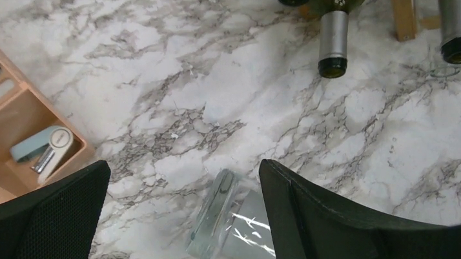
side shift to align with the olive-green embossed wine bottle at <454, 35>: Right: 8.7 inches
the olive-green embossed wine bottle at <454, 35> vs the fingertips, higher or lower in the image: Higher
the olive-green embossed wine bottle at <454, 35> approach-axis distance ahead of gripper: 4.9 inches
